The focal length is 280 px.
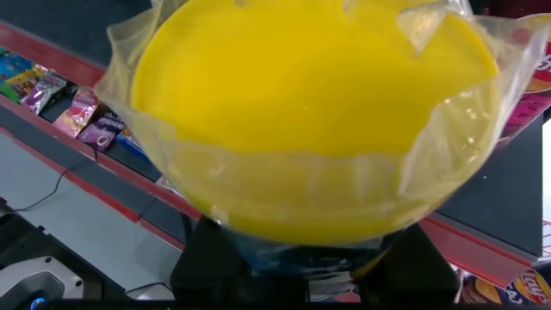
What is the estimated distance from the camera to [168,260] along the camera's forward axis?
3.619 ft

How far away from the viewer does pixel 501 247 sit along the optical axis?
0.25m

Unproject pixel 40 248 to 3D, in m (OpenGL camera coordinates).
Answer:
(-0.328, -0.132, -0.401)

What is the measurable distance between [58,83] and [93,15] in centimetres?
61.0

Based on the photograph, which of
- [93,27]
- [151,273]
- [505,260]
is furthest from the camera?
[151,273]

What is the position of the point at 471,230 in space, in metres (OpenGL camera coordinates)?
(0.181, -0.069, -0.258)

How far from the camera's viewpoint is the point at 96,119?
34.62 inches

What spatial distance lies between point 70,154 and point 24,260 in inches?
42.26

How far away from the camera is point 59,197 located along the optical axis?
1258mm

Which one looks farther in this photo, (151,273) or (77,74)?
(151,273)

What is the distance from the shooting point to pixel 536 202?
274 millimetres

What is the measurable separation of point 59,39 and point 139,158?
40.8 cm

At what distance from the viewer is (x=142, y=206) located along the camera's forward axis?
1.15 metres

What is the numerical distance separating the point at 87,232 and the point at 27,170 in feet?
1.59

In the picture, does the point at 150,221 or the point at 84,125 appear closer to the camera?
the point at 84,125

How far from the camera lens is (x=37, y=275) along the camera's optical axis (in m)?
0.37

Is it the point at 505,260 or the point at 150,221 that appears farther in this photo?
the point at 150,221

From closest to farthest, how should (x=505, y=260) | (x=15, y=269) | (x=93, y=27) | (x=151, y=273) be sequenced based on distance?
(x=505, y=260), (x=15, y=269), (x=93, y=27), (x=151, y=273)

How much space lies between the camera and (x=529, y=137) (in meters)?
0.32

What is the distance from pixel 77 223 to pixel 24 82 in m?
0.59

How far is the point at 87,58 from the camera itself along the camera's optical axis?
1.348ft

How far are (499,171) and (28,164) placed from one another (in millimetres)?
1748

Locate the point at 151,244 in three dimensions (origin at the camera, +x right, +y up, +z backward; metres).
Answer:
(-0.484, -0.358, -1.132)
